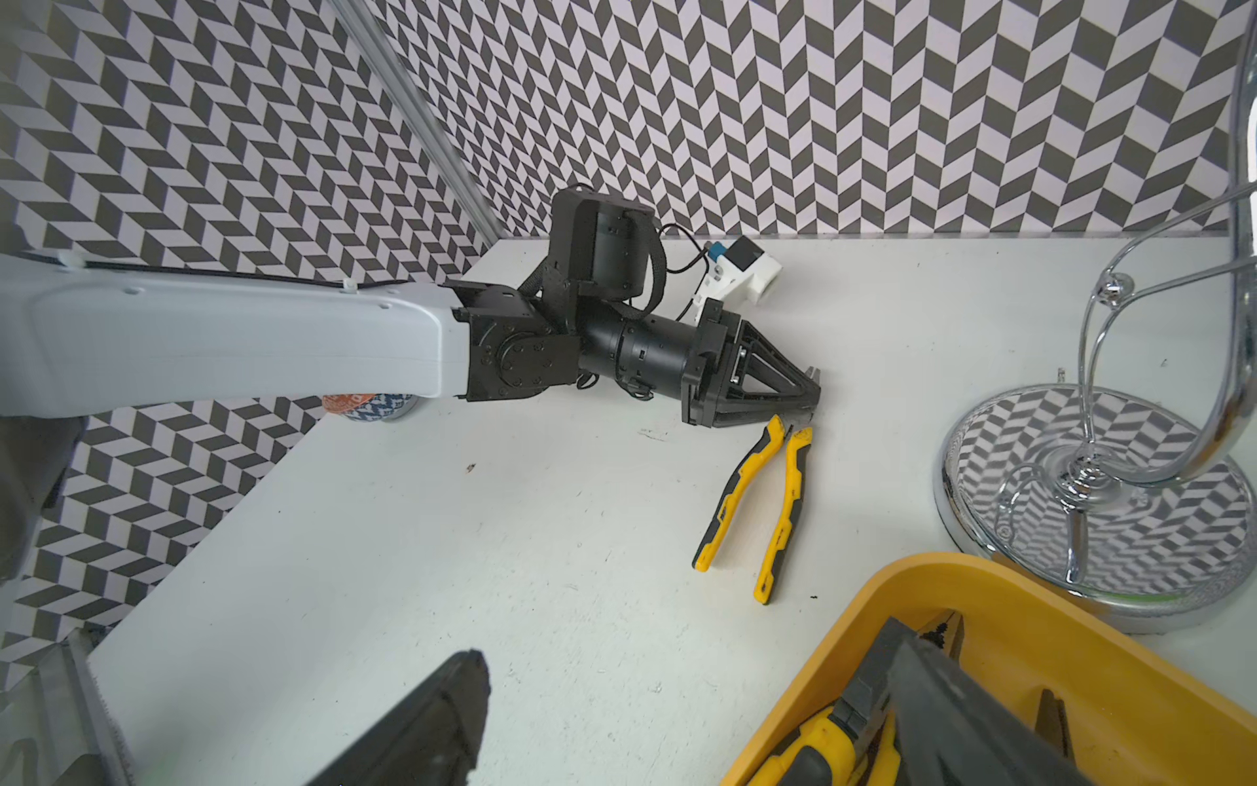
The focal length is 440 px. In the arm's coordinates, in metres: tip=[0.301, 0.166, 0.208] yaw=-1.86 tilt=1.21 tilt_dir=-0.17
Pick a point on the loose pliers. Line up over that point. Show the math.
Loose pliers: pixel (789, 518)
Going straight down, the gripper lands at: (750, 746)
Offset right in the image ≈ 0.036 m
Offset up in the image ≈ 0.122 m
Image right, in the arm's axes = (cos(yaw), sin(yaw)) = (cos(-1.86), sin(-1.86)) = (-0.285, -0.958)
Image up, in the arm's axes = (-sin(yaw), cos(yaw)) = (0.958, -0.285)
Move = offset right × image right + offset up × image up = 0.036 × (-0.285, -0.958) + 0.122 × (0.958, -0.285) = (0.107, -0.069) m
Goal = tip + move = (0.301, 0.166) + (0.107, -0.069) = (0.408, 0.097) m
Distance to move = √(0.107² + (-0.069)²) = 0.127 m
Lined up before the move (within 0.02 m)? 0.127 ≥ 0.02, so no
